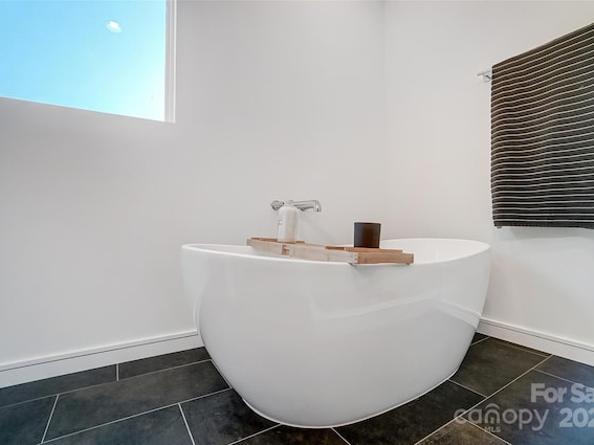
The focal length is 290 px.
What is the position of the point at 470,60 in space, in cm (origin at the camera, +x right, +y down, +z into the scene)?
(107, -99, 177)

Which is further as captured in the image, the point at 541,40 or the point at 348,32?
the point at 348,32

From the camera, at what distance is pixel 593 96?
1.21 metres

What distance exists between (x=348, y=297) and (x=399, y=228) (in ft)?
5.03

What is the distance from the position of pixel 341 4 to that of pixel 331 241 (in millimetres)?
1725

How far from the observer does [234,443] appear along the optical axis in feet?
2.78

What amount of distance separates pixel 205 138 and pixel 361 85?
130cm

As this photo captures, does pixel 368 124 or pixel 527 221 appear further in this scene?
pixel 368 124

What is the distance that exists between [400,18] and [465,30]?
62 centimetres

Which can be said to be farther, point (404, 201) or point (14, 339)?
point (404, 201)

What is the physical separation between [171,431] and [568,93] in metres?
2.04

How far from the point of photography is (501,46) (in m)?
1.63

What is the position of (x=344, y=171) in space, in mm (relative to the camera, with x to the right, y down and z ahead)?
(340, -366, 2088)

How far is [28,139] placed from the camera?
4.02 ft

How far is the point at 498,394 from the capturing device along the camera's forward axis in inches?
42.5

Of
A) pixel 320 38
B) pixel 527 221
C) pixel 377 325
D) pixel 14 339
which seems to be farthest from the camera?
pixel 320 38

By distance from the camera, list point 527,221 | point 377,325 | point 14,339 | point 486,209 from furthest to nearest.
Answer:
1. point 486,209
2. point 527,221
3. point 14,339
4. point 377,325

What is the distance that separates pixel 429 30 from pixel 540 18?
27.7 inches

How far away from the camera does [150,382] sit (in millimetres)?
1193

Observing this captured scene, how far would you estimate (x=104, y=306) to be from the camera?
1344 mm

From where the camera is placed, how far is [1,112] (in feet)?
3.89

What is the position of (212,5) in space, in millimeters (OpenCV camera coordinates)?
(-457, -1177, 1609)

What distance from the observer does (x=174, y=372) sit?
4.21ft
